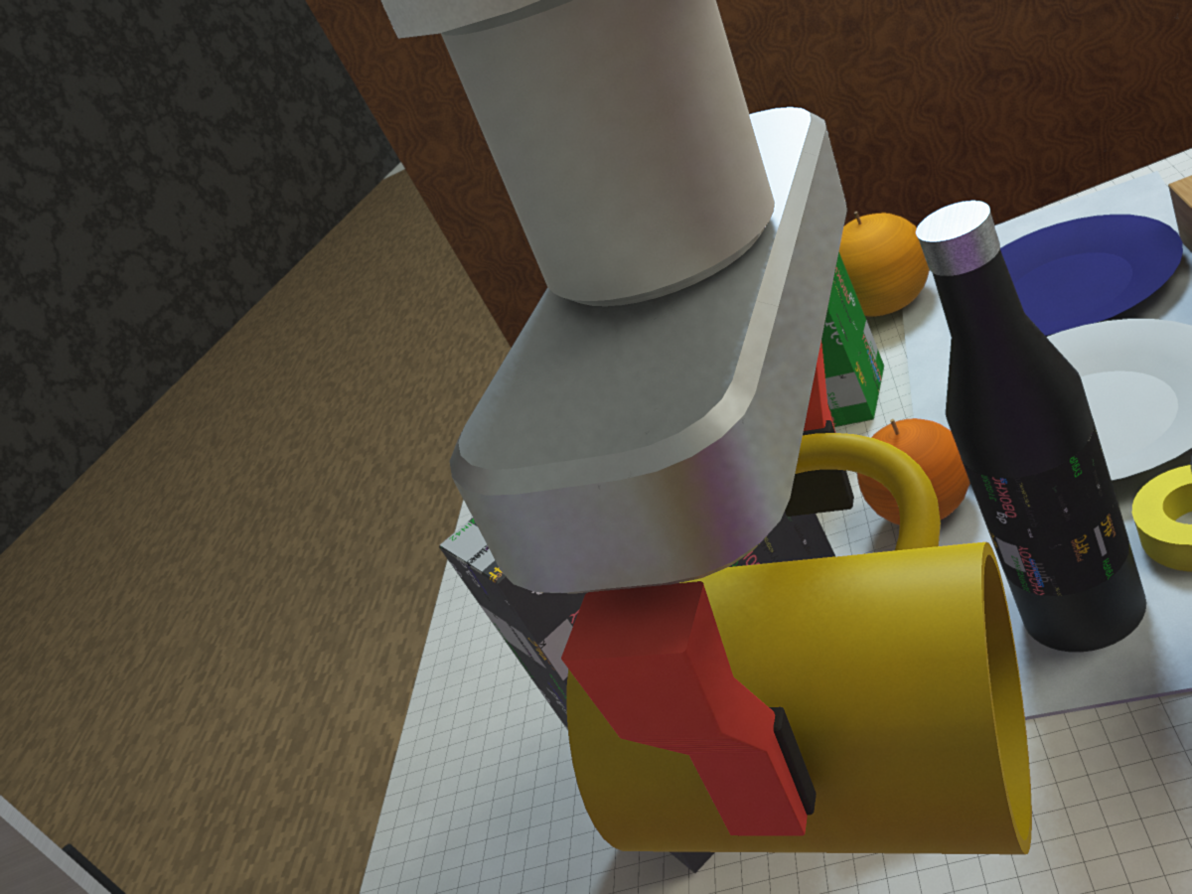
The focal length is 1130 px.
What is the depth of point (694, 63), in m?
0.195
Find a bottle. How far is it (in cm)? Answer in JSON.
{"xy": [1029, 447], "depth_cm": 49.1}
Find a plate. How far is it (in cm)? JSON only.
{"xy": [1090, 267], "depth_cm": 80.9}
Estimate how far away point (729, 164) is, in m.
0.205
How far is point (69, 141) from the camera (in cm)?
399.3
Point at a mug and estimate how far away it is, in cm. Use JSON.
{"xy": [849, 694], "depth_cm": 24.2}
